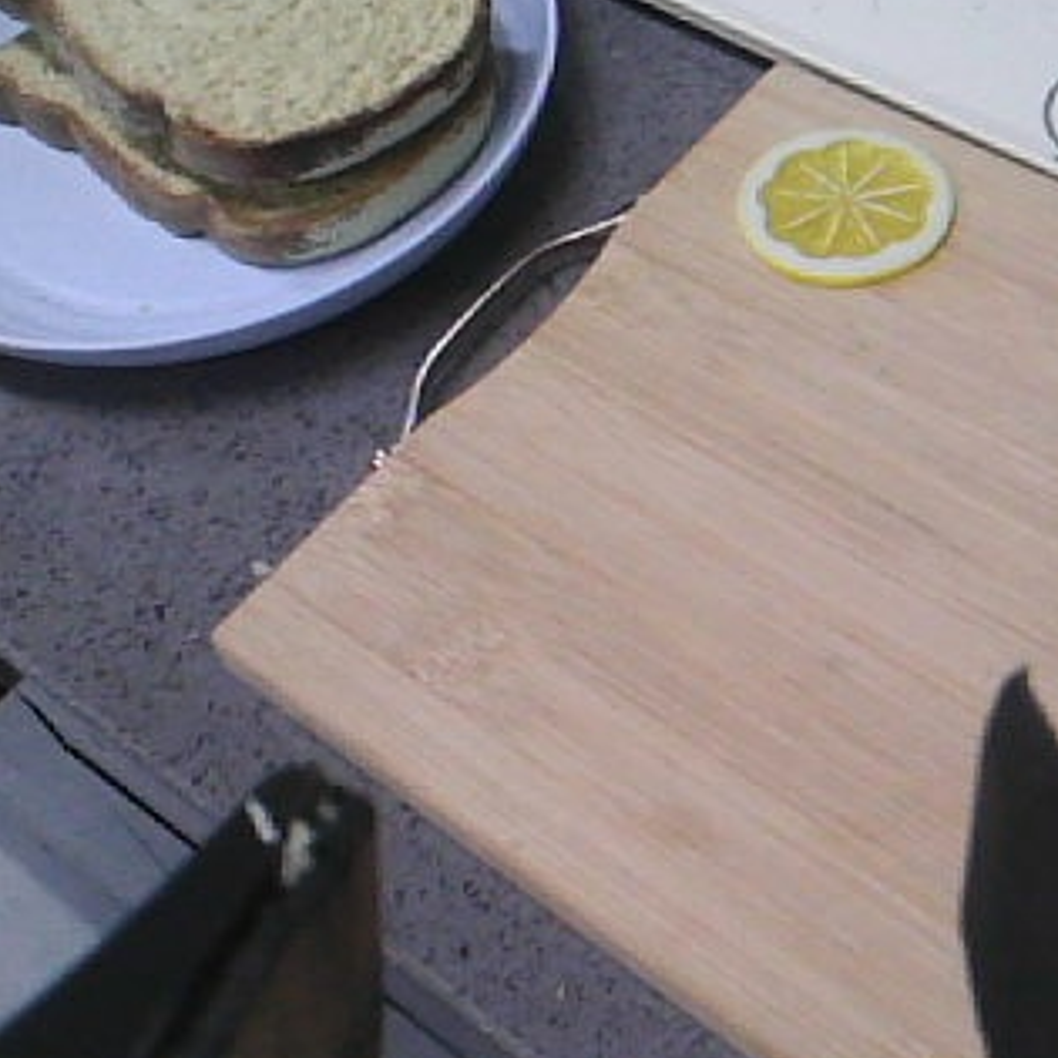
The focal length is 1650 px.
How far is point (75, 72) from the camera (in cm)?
46.5
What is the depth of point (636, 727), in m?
0.366
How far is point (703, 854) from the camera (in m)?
0.346
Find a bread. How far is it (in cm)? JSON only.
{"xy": [253, 1], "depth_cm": 46.5}
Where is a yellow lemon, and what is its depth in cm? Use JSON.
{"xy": [844, 203], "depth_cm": 44.8}
